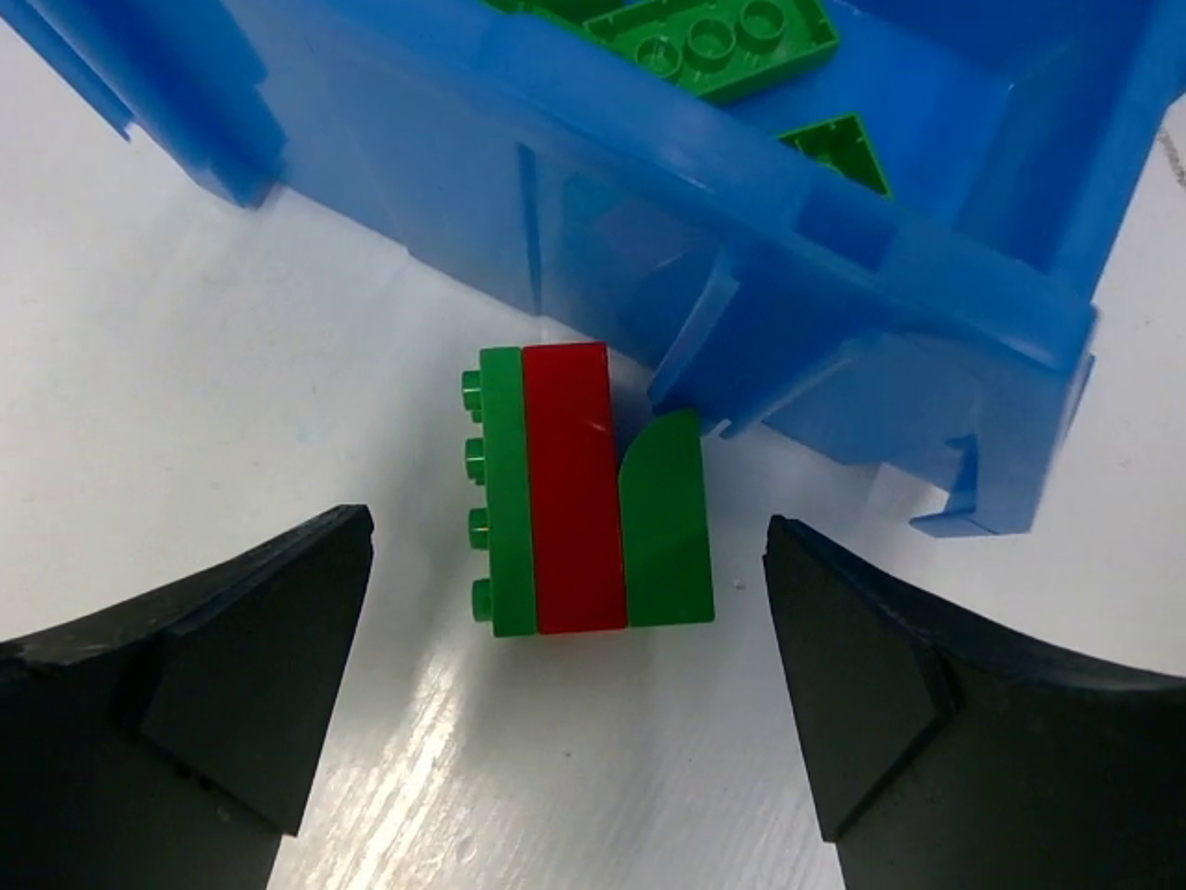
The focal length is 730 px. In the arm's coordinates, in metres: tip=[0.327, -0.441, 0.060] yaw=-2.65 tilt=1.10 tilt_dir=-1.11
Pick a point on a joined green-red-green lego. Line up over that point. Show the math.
Joined green-red-green lego: at (588, 490)
Going straight down, the gripper lands at: (562, 537)
Offset right in the image ~ 0.006 m
Offset up in the image ~ 0.011 m
Image right, in the arm's axes = (cos(yaw), sin(yaw)) = (cos(-2.65), sin(-2.65)) = (-0.882, -0.472)
Image up, in the arm's axes = (-sin(yaw), cos(yaw)) = (0.472, -0.882)
Move = offset right * image right + offset up * image up = 0.006 * (-0.882, -0.472) + 0.011 * (0.472, -0.882) = (0.000, -0.013) m
Target = tip + move = (0.327, -0.441) + (0.000, -0.013) = (0.327, -0.454) m
Length of the move = sqrt(0.000**2 + (-0.013)**2) = 0.013 m
Lined up before moving (within 0.02 m)? 0.013 < 0.02, so yes
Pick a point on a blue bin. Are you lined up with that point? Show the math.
Blue bin: at (779, 241)
Going straight down, the gripper lands at: (562, 537)
Offset right in the image ~ 0.024 m
Offset up in the image ~ 0.027 m
Image right, in the arm's axes = (cos(yaw), sin(yaw)) = (cos(-2.65), sin(-2.65)) = (-0.882, -0.472)
Image up, in the arm's axes = (-sin(yaw), cos(yaw)) = (0.472, -0.882)
Move = offset right * image right + offset up * image up = 0.024 * (-0.882, -0.472) + 0.027 * (0.472, -0.882) = (-0.008, -0.035) m
Target = tip + move = (0.327, -0.441) + (-0.008, -0.035) = (0.319, -0.476) m
Length of the move = sqrt((-0.008)**2 + (-0.035)**2) = 0.036 m
Lined up (within 0.02 m)? 0.036 >= 0.02, so no
